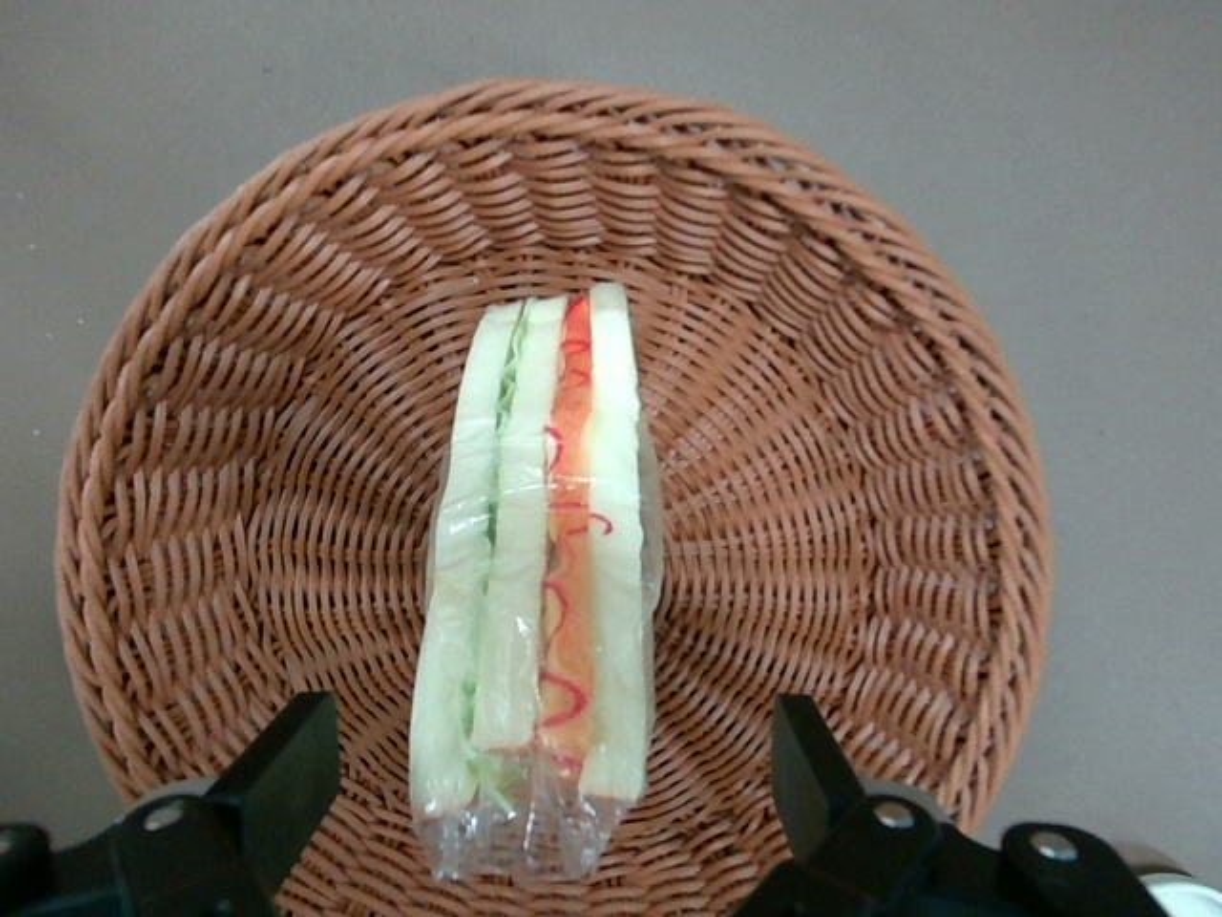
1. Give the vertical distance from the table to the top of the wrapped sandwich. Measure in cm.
13.5 cm
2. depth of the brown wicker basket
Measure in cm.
25.8 cm
